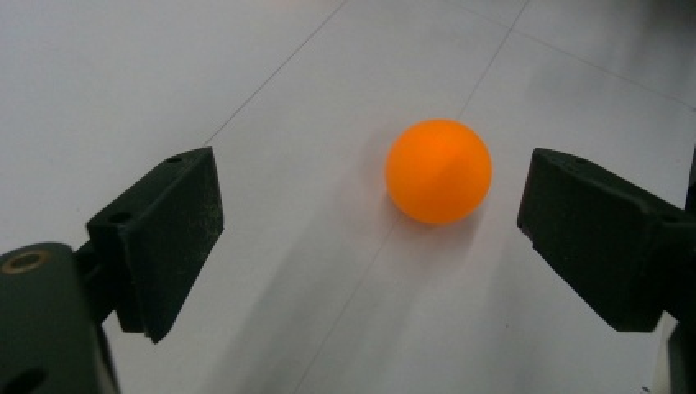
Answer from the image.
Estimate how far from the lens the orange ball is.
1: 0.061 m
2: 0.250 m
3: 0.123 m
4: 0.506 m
3: 0.123 m

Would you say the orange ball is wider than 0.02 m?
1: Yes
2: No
1: Yes

